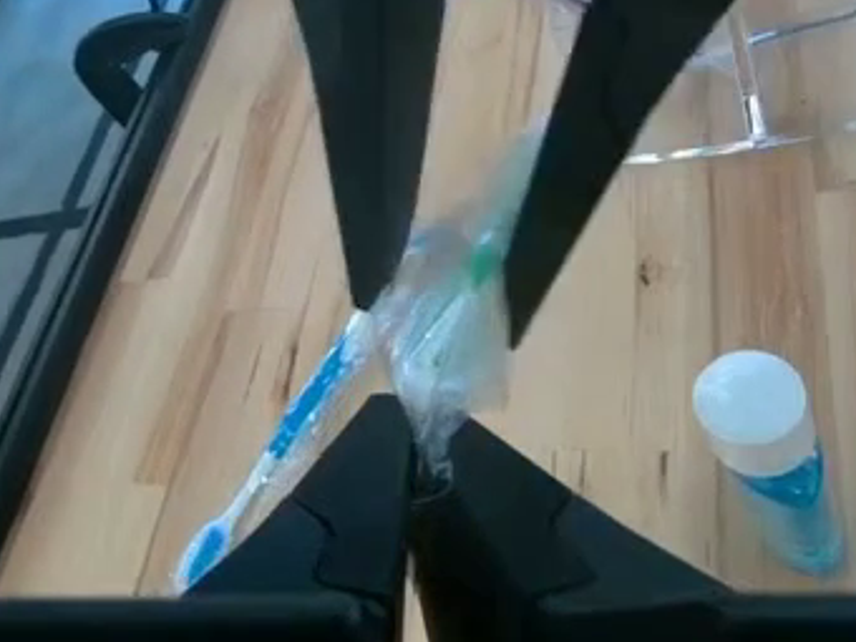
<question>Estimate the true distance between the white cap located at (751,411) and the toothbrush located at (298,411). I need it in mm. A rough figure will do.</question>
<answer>~202 mm</answer>
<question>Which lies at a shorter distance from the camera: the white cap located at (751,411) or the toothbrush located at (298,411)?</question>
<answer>The white cap</answer>
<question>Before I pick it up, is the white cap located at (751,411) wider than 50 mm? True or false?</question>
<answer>False</answer>
